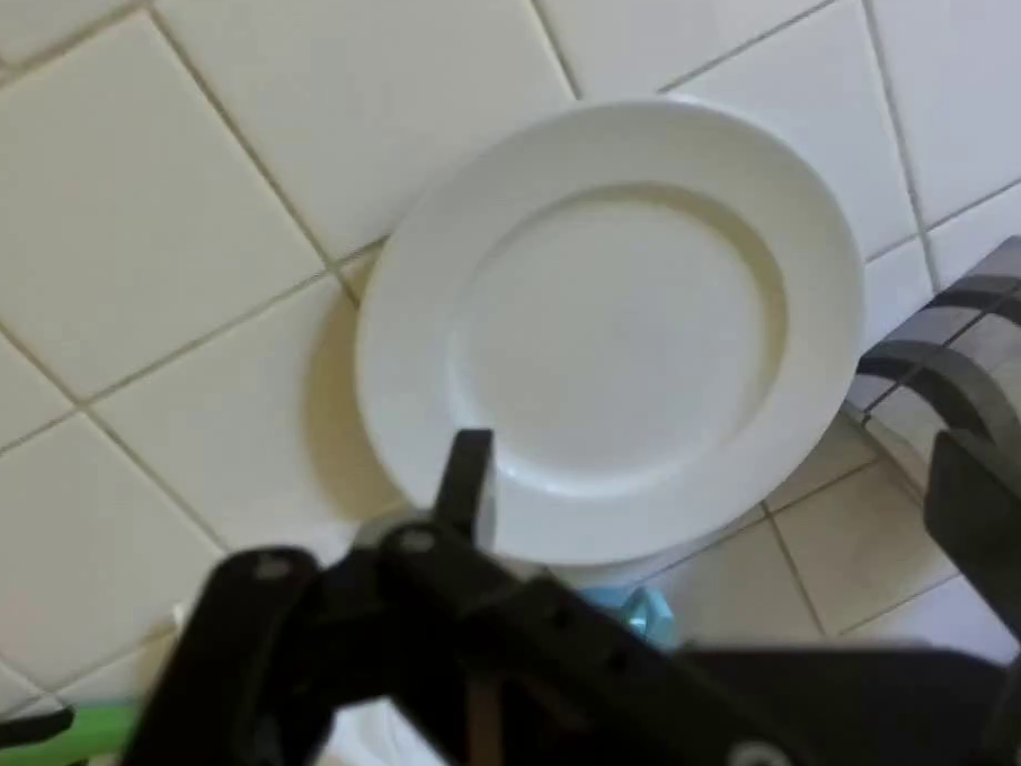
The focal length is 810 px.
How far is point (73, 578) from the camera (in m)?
0.347
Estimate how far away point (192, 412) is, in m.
0.322
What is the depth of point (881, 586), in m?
0.462
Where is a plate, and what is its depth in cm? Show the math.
Location: (610, 306)
Endpoints: (372, 441), (847, 226)
Size in pixels = √((847 − 372)² + (441 − 226)²) = 521 px
Physical size ≈ 20.9 cm
Distance from the camera = focal length × physical size ÷ size in pixels = 810 × 20.9 ÷ 521 = 32.5 cm
